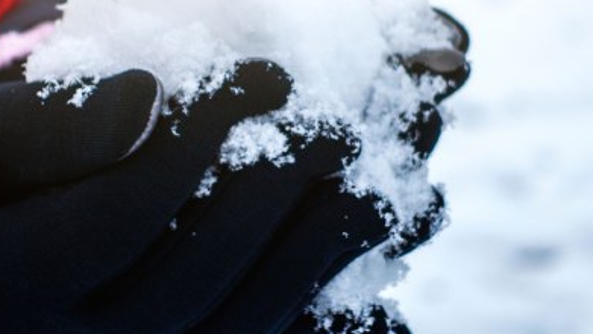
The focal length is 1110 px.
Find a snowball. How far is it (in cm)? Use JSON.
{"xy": [275, 17], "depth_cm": 30.1}
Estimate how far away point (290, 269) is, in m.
0.285
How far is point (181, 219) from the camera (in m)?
0.283
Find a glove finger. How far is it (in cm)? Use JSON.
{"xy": [134, 192], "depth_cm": 27.3}
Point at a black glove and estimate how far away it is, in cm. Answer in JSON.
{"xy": [106, 231], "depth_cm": 27.2}
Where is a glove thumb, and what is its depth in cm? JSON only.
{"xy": [20, 134], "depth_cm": 28.0}
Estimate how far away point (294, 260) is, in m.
0.285
